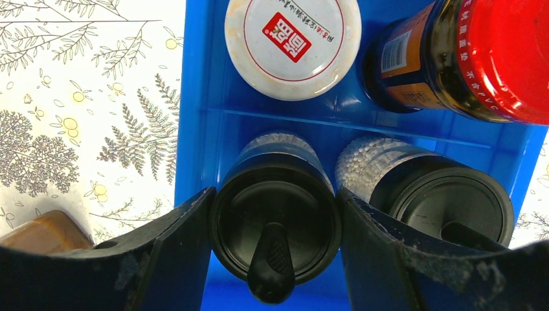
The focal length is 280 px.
Prompt: Estimate the depth separation of the point at (x=399, y=101) relative to the white-lidded jar seen at (x=292, y=39). [cm] Answer in JSON.
Response: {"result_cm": 5.3}

Prompt: What's the depth of the point at (x=467, y=42) in this frame (cm)? Answer in JSON.
Response: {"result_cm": 9.2}

Prompt: How far do you reckon the white-lidded jar seen at (x=292, y=39) is from the red-lidded jar seen at (x=453, y=58) (cm)? Answer in JSON.
Response: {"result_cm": 6.4}

Prompt: What distance separates the red-lidded jar seen at (x=453, y=58) from the camera (cm)? Answer in JSON.
Response: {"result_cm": 10.1}

